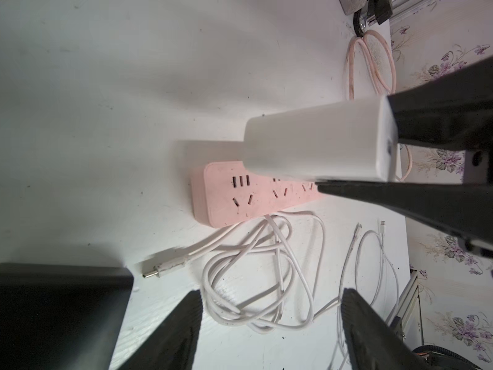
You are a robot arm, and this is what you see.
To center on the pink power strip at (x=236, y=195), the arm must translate left.
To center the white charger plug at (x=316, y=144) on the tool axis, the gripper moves 1.6 centimeters right and 6.6 centimeters up.
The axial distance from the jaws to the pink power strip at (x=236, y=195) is 7.4 centimeters.
